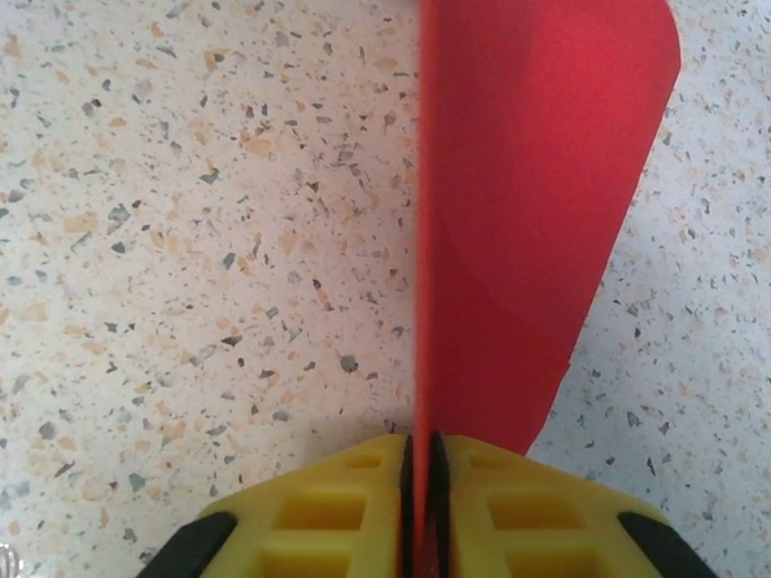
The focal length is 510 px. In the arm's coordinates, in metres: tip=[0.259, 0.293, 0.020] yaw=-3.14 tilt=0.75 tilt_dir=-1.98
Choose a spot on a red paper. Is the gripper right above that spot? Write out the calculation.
Red paper: at (551, 52)
Where the gripper would land: (424, 460)
Gap right in the picture ≈ 0.038 m
Gap up in the picture ≈ 0.099 m
Picture right, in the arm's axes = (cos(yaw), sin(yaw)) = (cos(-3.14), sin(-3.14)) = (-1.000, -0.002)
Picture up, in the arm's axes = (-sin(yaw), cos(yaw)) = (0.002, -1.000)
Move = gap right × picture right + gap up × picture up = 0.038 × (-1.000, -0.002) + 0.099 × (0.002, -1.000) = (-0.038, -0.099) m
Goal = tip + move = (0.259, 0.293) + (-0.038, -0.099) = (0.221, 0.194) m
Length of the move = √((-0.038)² + (-0.099)²) = 0.106 m
Lined up (within 0.02 m)? 0.106 ≥ 0.02, so no
